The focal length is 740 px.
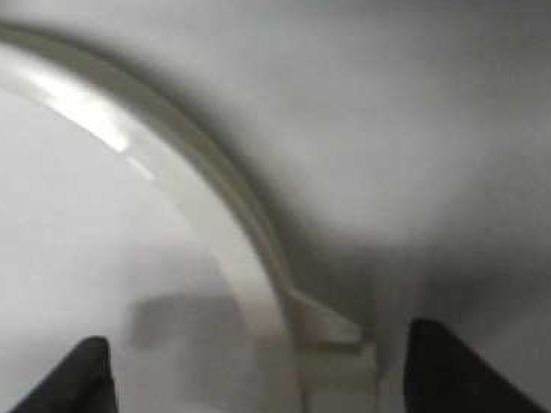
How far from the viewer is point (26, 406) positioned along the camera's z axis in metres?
0.091

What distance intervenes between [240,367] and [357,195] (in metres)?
0.038

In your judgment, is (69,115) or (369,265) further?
(369,265)

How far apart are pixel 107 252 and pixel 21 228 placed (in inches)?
0.62

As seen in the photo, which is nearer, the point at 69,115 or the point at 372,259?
the point at 69,115

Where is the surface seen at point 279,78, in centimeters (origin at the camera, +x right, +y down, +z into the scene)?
(0.1, -2.1, 12.1)

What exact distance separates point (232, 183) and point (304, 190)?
0.014 m

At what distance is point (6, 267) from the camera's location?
5.24 inches

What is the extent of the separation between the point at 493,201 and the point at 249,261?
44mm

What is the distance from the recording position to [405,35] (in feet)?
0.389

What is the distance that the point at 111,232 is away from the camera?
0.426 ft

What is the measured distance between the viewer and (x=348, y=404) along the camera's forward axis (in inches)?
4.72

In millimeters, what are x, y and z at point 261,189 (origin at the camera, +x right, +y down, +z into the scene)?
(-2, -3, 126)

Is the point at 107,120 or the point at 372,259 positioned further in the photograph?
the point at 372,259

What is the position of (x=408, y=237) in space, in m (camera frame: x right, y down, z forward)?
(0.023, 0.005, 0.127)

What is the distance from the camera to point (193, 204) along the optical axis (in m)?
0.108

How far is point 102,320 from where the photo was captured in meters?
0.134

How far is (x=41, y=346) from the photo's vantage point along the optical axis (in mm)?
136

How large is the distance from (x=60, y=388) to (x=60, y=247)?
0.136 feet

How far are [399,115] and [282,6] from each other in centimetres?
2.6

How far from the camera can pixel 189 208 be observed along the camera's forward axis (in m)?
0.108
